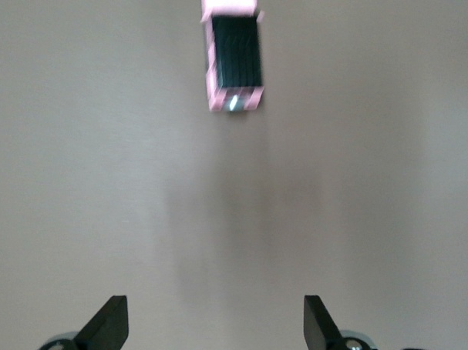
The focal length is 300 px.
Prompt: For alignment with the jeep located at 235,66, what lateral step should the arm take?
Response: Best guess: 0.010 m right.

